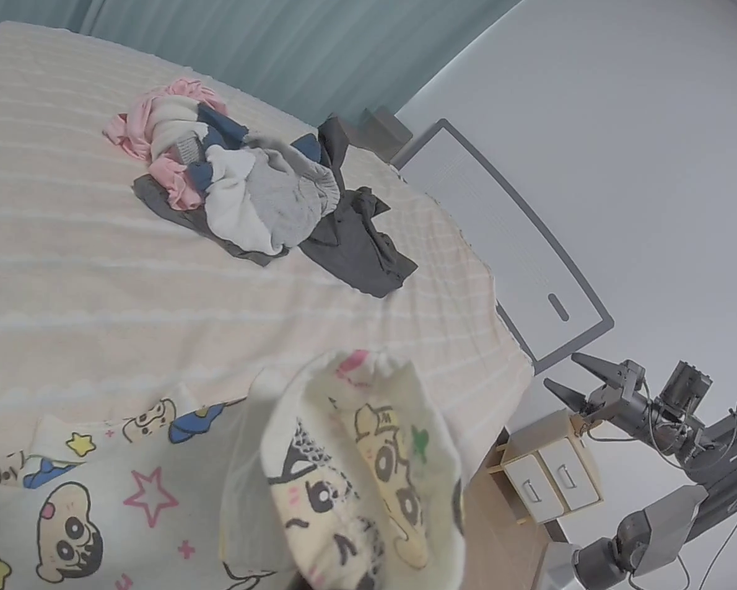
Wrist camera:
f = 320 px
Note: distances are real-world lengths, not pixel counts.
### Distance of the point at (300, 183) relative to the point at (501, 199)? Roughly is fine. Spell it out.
One hundred forty centimetres.

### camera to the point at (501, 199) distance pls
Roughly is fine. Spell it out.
One hundred sixty-five centimetres.

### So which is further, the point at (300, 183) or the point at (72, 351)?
The point at (300, 183).

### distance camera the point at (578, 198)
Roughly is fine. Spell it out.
One hundred forty-seven centimetres.

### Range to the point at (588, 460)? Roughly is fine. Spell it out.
One hundred twenty-two centimetres.

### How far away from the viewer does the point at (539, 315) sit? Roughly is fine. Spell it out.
One hundred fifty-three centimetres.

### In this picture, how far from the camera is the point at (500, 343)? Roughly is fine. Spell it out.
One hundred twenty-two centimetres.

